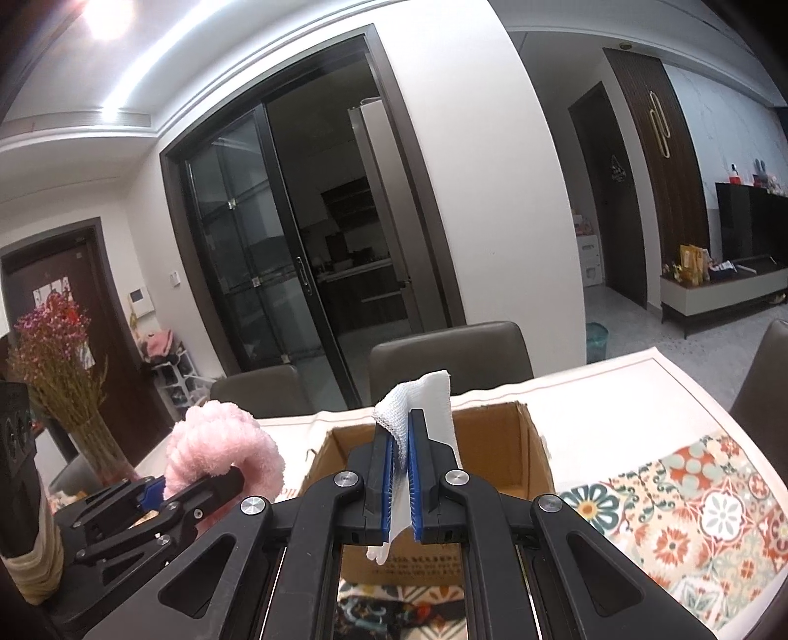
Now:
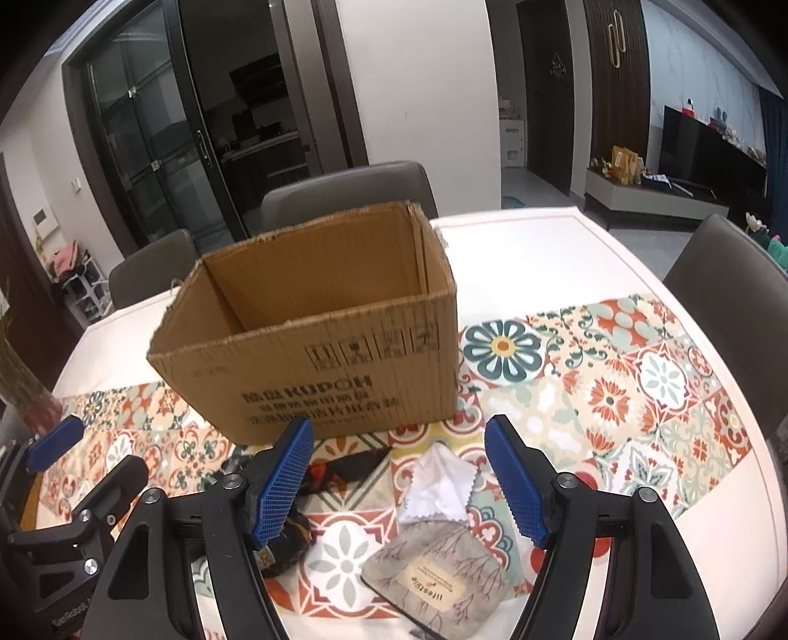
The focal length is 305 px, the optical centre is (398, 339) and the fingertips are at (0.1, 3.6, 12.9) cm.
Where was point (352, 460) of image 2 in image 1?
[453, 605]
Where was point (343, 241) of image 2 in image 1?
[459, 432]
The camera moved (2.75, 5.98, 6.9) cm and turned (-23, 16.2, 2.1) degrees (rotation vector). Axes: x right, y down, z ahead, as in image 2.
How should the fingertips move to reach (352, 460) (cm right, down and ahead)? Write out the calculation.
Match in image 1: (453, 605)
Lens distortion: too large to triangulate
Depth by eye: about 24.7 cm
Right of the camera: about -4.0 cm
Down from the camera: about 10.5 cm
Offset = (right, down, depth) - fingertips = (-4.0, 10.5, 24.7) - (0.1, 3.6, 12.9) = (-4.1, 6.9, 11.8) cm
Between the fingers? no
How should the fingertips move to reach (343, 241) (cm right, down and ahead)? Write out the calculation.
Match in image 1: (459, 432)
Lens distortion: too large to triangulate
Depth by eye: about 28.4 cm
Right of the camera: about -5.5 cm
Down from the camera: about -9.5 cm
Offset = (right, down, depth) - fingertips = (-5.5, -9.5, 28.4) - (0.1, 3.6, 12.9) = (-5.6, -13.1, 15.5) cm
Between the fingers? no
